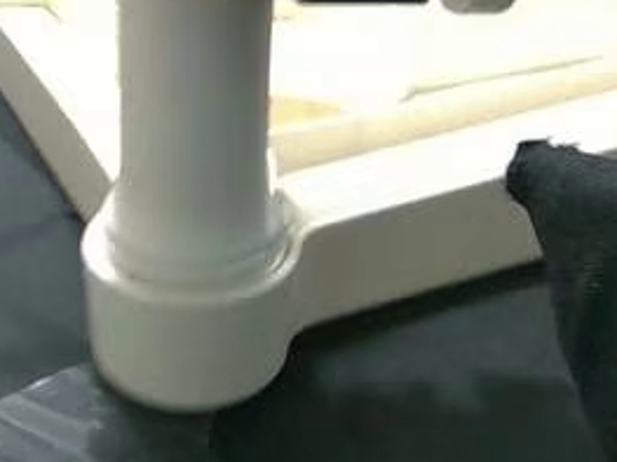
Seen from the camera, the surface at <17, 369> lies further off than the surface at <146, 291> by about 0.033m.
